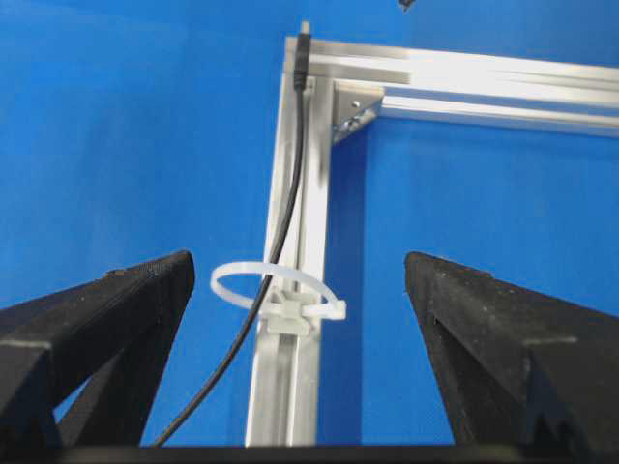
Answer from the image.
est. distance the surface at (603, 70) to the surface at (394, 288) = 0.18 m
distance from camera to the surface at (394, 288) = 0.32 m
closer: the surface at (26, 228) or the surface at (311, 428) = the surface at (311, 428)
the surface at (311, 428) to the surface at (474, 64) straight line = 0.22 m
viewer distance to the surface at (254, 44) = 0.39 m
camera range to the surface at (603, 70) = 0.36 m
the surface at (474, 64) camera distance = 0.36 m
